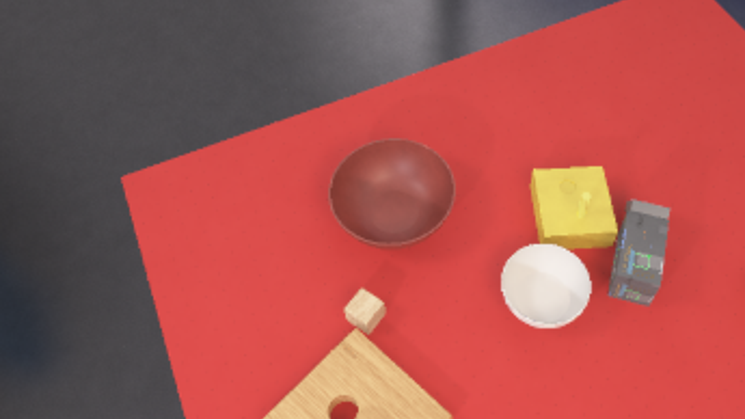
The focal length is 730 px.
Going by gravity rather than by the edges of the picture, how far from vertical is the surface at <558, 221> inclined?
about 90 degrees

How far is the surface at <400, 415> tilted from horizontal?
about 0 degrees

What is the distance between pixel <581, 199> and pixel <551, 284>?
about 12 cm

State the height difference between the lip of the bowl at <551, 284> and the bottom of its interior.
about 4 cm

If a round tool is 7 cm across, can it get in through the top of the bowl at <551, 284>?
yes

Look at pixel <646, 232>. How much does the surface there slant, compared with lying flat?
about 0 degrees

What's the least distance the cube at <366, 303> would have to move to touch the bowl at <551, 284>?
about 15 cm

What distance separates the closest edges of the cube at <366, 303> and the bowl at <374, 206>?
about 5 cm

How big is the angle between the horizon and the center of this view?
about 58 degrees

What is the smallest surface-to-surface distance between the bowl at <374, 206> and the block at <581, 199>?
about 11 cm

